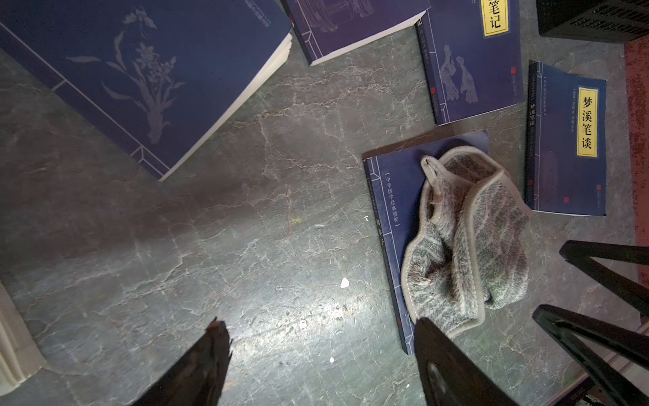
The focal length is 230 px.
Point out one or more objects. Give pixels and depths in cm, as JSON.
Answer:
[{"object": "counter", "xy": [176, 246], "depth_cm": 16.1}]

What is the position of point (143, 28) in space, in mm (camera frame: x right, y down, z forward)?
(-110, -100, 141)

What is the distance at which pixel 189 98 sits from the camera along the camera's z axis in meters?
0.15

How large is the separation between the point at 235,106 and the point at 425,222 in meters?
0.19

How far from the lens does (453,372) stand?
68mm

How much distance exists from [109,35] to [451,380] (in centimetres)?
23.1

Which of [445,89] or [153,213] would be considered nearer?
[153,213]

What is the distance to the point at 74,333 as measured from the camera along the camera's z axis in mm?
141

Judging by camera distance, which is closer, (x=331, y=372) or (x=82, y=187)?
(x=82, y=187)

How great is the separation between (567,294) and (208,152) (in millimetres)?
512

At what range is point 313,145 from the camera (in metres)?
0.20

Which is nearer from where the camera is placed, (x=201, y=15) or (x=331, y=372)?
(x=201, y=15)

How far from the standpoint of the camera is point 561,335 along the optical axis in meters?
0.14

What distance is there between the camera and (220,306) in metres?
0.17

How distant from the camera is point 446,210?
220mm

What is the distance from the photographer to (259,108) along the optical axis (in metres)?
0.18

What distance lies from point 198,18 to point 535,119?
39.4 centimetres

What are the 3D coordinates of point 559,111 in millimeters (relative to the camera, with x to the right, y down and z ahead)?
(332, -117, 316)
